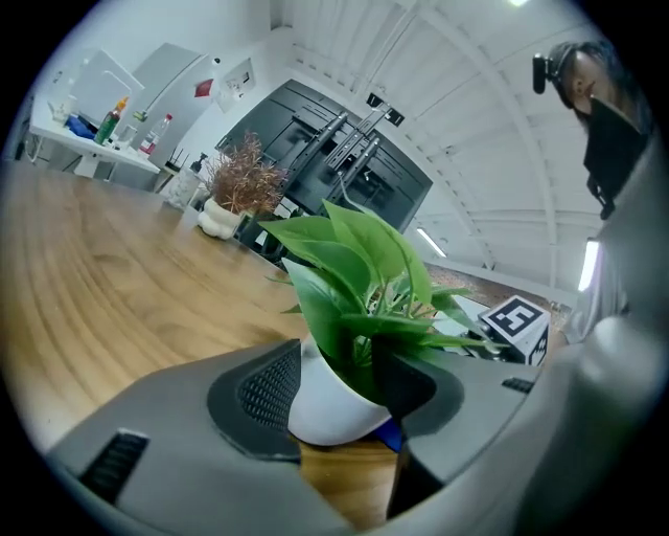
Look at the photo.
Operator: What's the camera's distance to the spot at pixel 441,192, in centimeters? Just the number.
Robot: 222.3
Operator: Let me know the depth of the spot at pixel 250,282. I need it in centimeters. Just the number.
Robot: 30.2
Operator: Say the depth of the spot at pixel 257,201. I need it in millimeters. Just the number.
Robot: 385
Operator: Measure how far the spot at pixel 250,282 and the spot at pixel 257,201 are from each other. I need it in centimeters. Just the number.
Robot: 22.6
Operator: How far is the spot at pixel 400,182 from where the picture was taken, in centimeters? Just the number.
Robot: 87.0
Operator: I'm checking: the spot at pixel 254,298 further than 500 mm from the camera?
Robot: no
